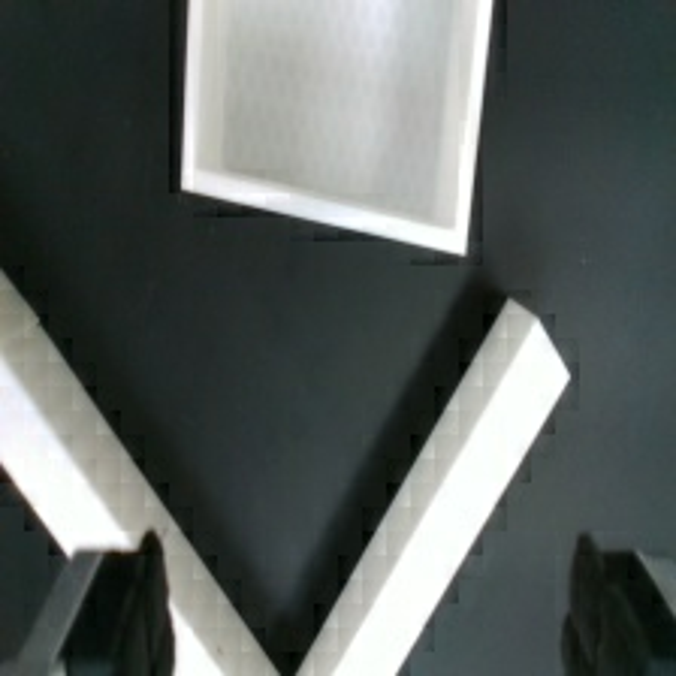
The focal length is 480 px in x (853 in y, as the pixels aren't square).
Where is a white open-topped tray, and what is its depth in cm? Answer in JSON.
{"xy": [360, 116], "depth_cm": 20.9}
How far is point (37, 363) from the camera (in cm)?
20.0
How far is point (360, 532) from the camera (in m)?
0.229
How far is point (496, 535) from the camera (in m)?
0.233
